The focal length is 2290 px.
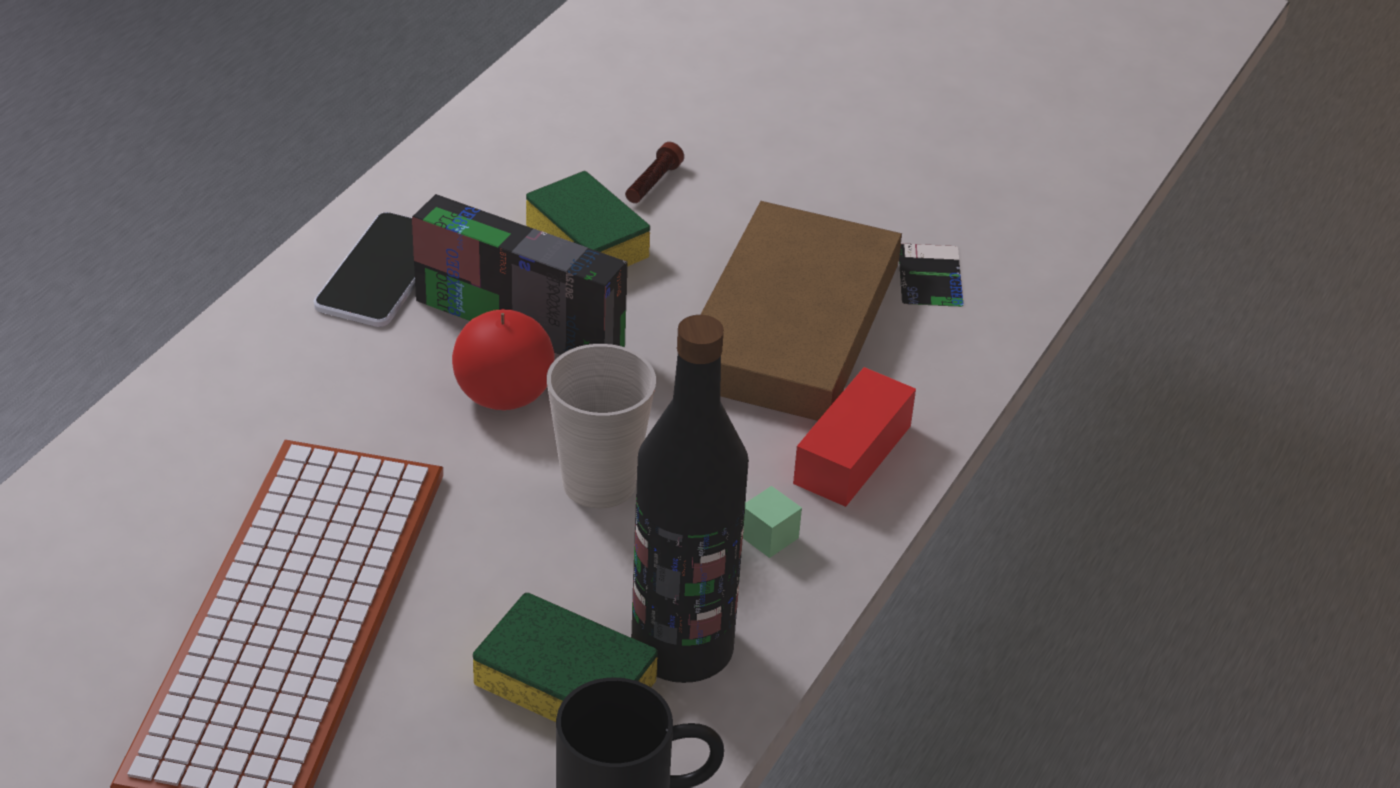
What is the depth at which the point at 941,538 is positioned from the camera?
2.77 meters

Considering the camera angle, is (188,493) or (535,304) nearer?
(188,493)

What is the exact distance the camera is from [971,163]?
7.075ft

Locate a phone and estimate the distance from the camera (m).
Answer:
(373, 274), 1.978 m

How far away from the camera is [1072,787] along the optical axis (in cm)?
249.0

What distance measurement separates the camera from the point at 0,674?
5.351 feet

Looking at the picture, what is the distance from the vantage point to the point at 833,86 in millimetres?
2244

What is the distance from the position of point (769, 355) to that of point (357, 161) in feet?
5.10

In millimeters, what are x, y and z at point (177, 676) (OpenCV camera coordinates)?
(-369, 199, 1615)

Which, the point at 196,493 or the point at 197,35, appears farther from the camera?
the point at 197,35

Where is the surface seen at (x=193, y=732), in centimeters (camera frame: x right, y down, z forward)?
(-34.9, 23.4, 157.7)

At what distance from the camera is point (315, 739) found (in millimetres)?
1581

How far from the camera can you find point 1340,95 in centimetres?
354.2

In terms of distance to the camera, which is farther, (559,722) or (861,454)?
(861,454)

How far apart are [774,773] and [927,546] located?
40.5 centimetres

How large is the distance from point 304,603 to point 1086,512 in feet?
4.51

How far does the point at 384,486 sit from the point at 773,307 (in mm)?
372

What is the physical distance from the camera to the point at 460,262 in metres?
1.91

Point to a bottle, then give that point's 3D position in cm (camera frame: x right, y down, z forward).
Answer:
(690, 517), at (-0.6, 8.3, 154.3)
